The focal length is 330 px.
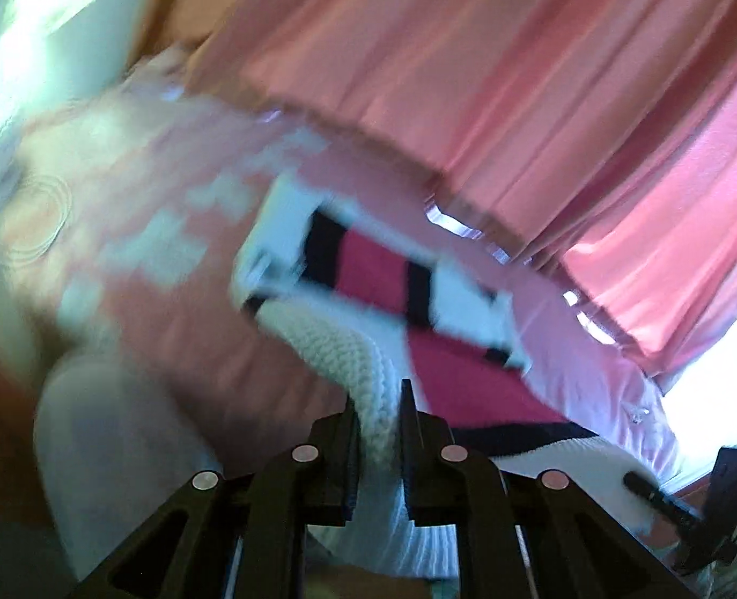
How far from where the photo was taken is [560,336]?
28.14 inches

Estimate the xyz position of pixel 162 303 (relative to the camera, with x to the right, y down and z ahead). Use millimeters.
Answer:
(-193, 3, 268)

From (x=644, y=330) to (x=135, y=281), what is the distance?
4.188 ft

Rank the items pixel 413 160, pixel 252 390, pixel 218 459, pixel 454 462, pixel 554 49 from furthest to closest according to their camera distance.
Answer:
1. pixel 413 160
2. pixel 554 49
3. pixel 252 390
4. pixel 218 459
5. pixel 454 462

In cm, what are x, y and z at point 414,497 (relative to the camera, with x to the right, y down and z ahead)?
(1.0, 4.4, 6.4)

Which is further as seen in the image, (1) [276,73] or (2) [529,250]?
(2) [529,250]

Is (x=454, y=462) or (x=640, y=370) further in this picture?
(x=640, y=370)

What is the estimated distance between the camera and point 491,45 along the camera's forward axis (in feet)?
1.64

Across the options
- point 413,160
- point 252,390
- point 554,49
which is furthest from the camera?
point 413,160

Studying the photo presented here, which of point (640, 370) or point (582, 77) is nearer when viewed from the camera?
point (582, 77)

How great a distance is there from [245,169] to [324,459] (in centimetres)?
51.4

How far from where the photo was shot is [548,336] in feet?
2.21

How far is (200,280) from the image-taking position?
1.015 ft

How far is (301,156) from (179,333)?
18.01 inches

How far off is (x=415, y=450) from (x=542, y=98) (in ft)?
2.36

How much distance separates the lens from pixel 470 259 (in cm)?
69.6

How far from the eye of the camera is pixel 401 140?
0.69 metres

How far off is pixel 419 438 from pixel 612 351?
110.0 cm

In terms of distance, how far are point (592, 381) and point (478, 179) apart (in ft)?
1.89

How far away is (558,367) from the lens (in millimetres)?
614

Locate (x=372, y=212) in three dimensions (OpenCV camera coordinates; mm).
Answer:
(7, -159, 593)

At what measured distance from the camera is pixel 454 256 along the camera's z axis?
26.02 inches

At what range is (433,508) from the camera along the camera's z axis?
0.200 feet
